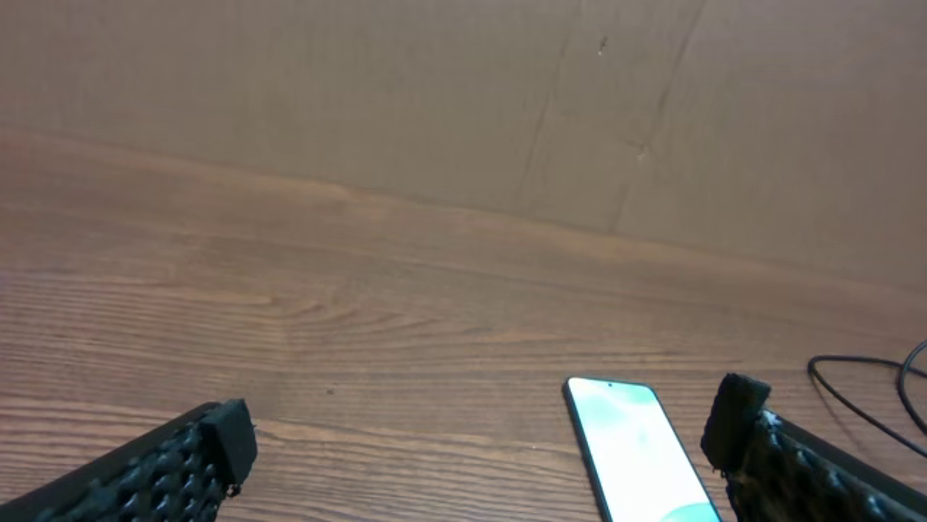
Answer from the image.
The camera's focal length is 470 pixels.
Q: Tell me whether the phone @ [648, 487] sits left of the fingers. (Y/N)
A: N
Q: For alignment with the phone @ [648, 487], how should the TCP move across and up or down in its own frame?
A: 11.6 cm right / 18.4 cm down
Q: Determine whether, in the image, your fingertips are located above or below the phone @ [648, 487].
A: above
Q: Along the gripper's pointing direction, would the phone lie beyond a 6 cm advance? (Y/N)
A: Y
